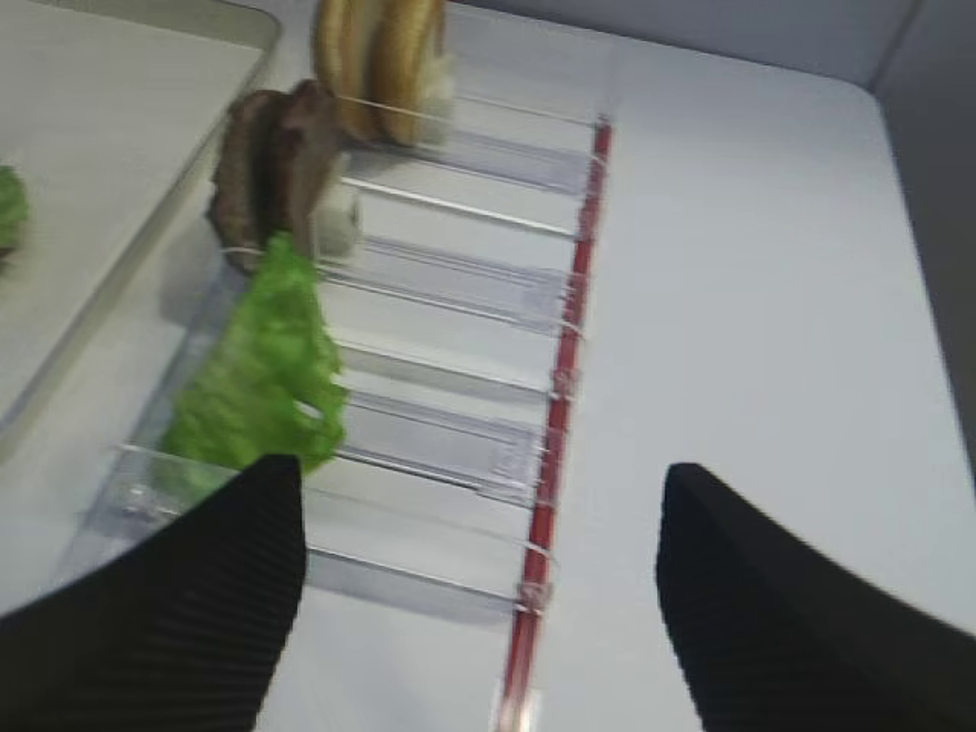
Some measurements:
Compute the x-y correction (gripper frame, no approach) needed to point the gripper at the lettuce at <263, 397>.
88 mm left; 58 mm down

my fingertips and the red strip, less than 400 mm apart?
yes

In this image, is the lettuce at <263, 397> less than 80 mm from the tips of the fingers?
no

